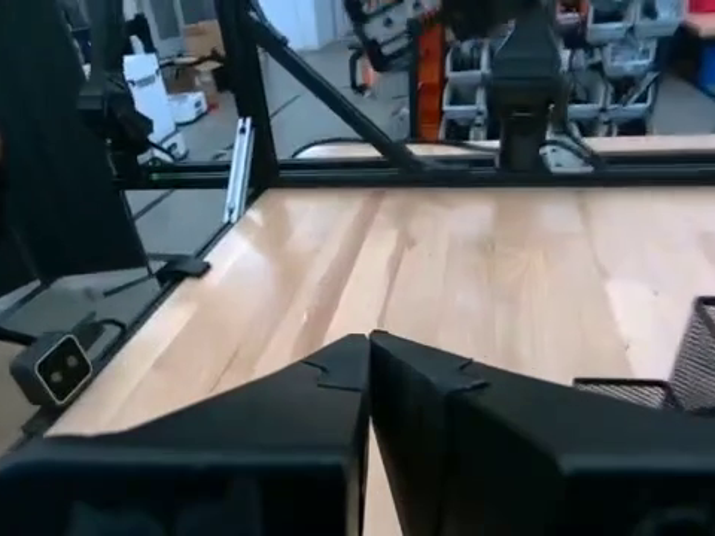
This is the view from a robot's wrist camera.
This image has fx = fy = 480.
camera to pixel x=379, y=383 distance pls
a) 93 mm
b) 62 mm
a
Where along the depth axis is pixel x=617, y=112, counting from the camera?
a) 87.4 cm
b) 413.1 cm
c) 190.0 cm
c
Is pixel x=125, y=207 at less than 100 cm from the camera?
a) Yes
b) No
b
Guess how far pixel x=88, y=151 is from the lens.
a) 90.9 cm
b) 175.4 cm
b
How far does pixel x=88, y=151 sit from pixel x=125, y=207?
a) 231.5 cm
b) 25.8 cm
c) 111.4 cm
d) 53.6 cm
b
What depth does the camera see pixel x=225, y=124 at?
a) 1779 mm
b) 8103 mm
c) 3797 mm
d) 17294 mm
c
